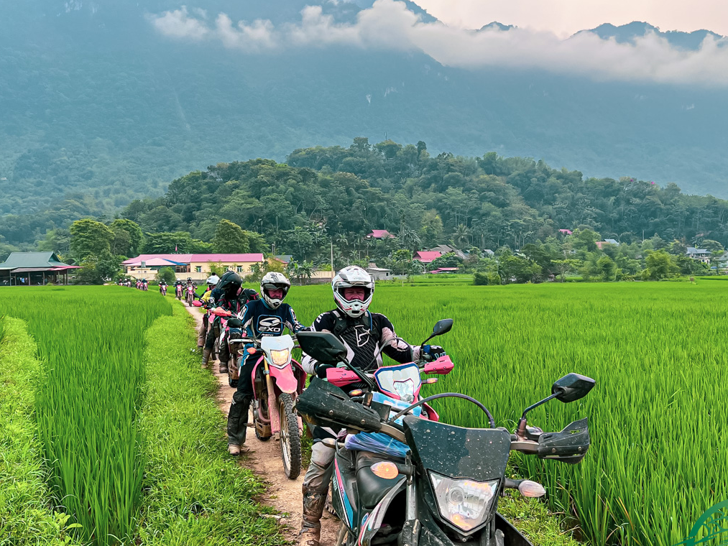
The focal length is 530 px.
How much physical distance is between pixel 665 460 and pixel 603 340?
5.37 m

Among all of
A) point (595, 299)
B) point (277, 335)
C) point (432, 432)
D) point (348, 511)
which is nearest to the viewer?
point (432, 432)

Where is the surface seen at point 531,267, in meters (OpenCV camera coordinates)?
(15.59, -0.44, 50.11)

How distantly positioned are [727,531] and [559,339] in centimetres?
616

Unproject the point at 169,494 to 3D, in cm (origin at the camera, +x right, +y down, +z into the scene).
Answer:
(-130, 148, 349)

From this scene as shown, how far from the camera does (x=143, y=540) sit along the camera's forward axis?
2.86 meters

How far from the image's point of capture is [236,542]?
297 cm

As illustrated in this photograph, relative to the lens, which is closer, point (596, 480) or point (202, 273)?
point (596, 480)

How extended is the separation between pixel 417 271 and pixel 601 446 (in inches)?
2496

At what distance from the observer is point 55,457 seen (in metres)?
3.52

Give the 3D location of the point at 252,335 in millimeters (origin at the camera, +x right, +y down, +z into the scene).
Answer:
(-1079, 613, 5121)

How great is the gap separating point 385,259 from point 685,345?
6130 cm

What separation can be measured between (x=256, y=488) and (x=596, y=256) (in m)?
71.9

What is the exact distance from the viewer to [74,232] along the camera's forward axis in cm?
6317

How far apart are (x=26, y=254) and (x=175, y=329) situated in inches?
2180

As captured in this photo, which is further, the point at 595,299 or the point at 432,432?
the point at 595,299

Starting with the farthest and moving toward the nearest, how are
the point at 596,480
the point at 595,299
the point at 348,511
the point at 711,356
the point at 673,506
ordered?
the point at 595,299
the point at 711,356
the point at 596,480
the point at 673,506
the point at 348,511

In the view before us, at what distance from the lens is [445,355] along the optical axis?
2773mm

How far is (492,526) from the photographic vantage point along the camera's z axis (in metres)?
1.51

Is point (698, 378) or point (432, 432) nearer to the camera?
point (432, 432)

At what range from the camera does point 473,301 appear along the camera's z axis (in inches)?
701

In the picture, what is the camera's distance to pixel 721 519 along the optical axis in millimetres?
2442

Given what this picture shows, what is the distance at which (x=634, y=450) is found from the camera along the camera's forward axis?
330 centimetres
